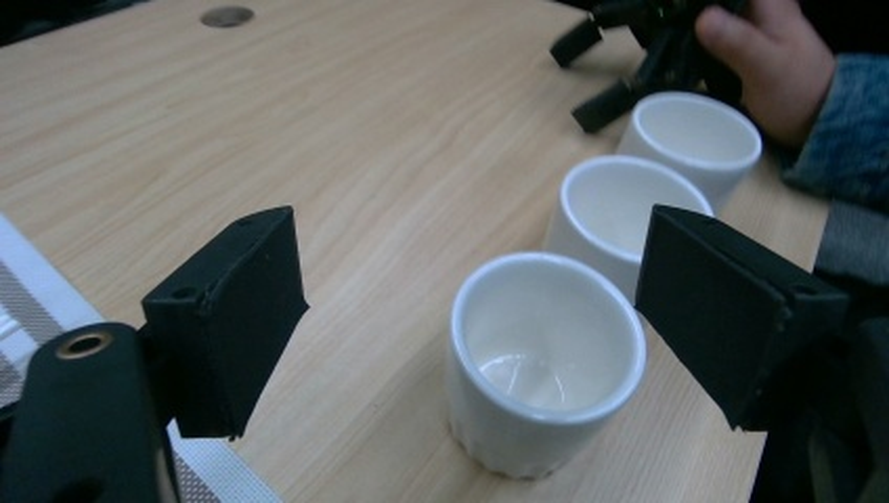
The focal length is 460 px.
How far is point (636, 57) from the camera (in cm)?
41.5
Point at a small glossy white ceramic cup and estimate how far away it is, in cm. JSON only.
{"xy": [548, 340], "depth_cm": 19.4}
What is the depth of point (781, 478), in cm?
18.5
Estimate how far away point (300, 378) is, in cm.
20.6
